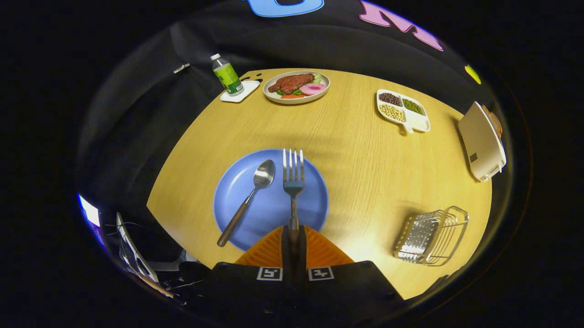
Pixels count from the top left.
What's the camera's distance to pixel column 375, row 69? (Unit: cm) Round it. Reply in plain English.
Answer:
The depth of pixel column 375, row 69 is 39 cm.
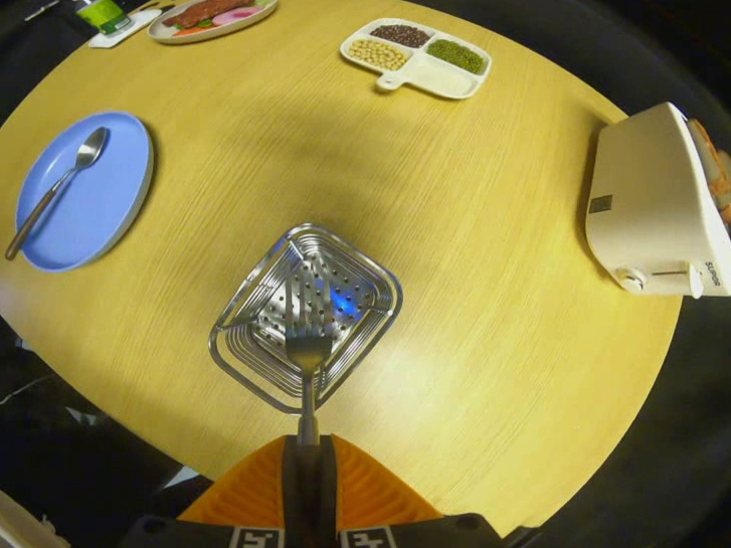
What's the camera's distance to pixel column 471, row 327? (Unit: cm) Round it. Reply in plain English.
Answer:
The depth of pixel column 471, row 327 is 27 cm.
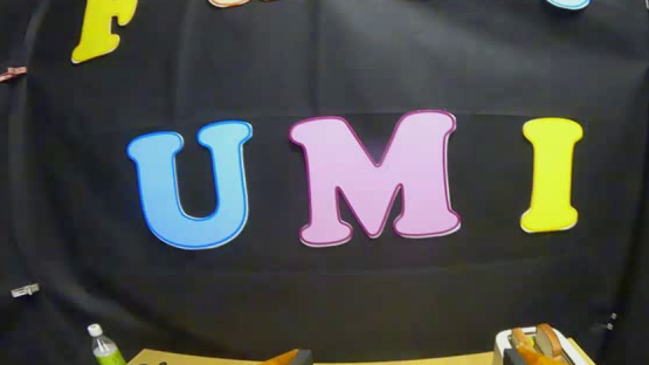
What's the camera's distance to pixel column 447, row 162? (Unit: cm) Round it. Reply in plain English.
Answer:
The depth of pixel column 447, row 162 is 79 cm.
